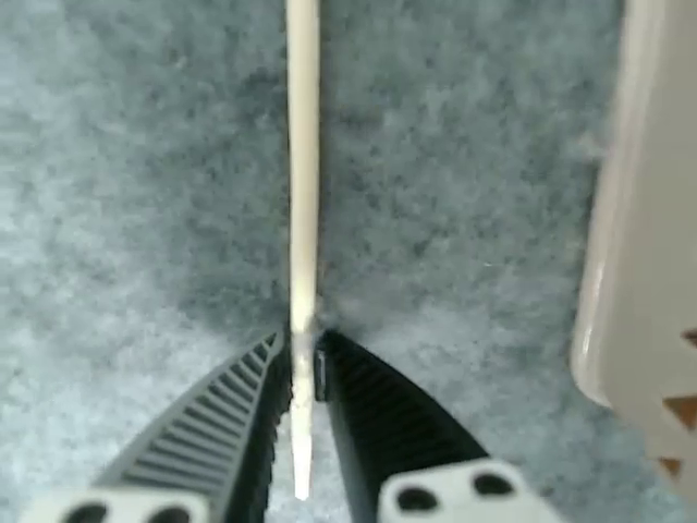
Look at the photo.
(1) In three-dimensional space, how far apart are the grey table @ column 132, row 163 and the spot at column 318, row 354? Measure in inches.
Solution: 2 inches
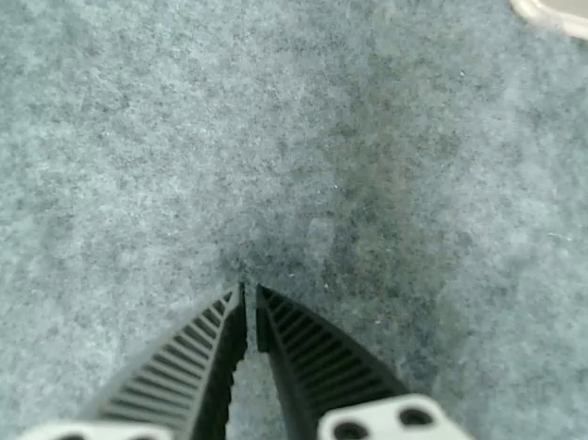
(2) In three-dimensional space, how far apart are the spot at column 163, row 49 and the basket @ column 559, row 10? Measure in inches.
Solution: 6 inches
